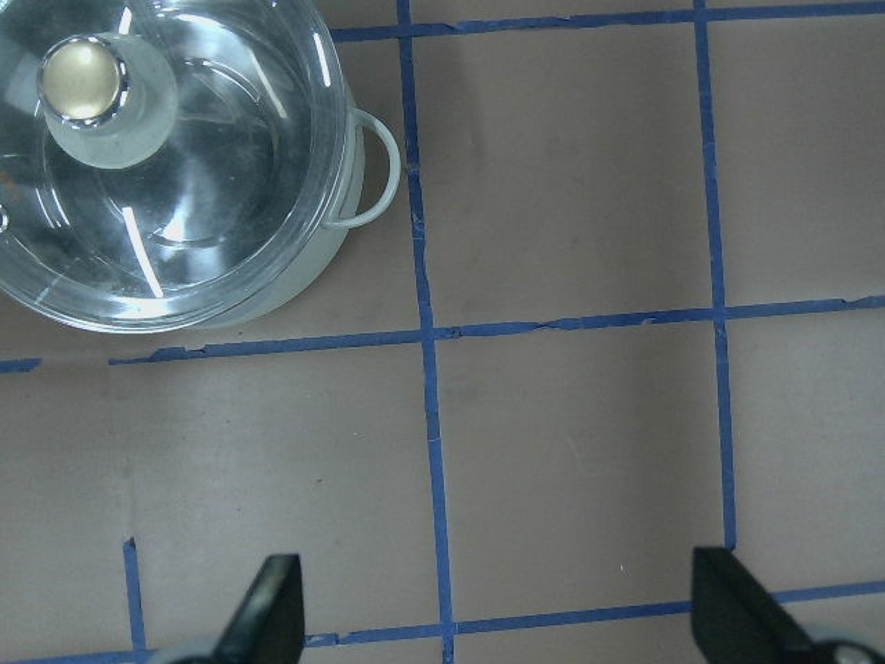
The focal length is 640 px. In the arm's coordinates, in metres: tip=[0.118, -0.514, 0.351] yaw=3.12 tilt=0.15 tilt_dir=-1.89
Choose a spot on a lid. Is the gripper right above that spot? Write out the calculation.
Lid: pixel (136, 224)
Spot straight below the gripper: (443, 418)
Error right in the picture ~ -0.204 m
Error up in the picture ~ 0.142 m
Picture right, in the arm's axes = (cos(yaw), sin(yaw)) = (cos(3.12), sin(3.12)) = (-1.000, 0.022)
Picture up, in the arm's axes = (-sin(yaw), cos(yaw)) = (-0.022, -1.000)
Move = error right * picture right + error up * picture up = -0.204 * (-1.000, 0.022) + 0.142 * (-0.022, -1.000) = (0.201, -0.146) m
New position = tip + move = (0.118, -0.514) + (0.201, -0.146) = (0.319, -0.660) m
Length of the move = sqrt(0.201**2 + (-0.146)**2) = 0.248 m
Lined up (within 0.02 m)? 0.248 >= 0.02, so no
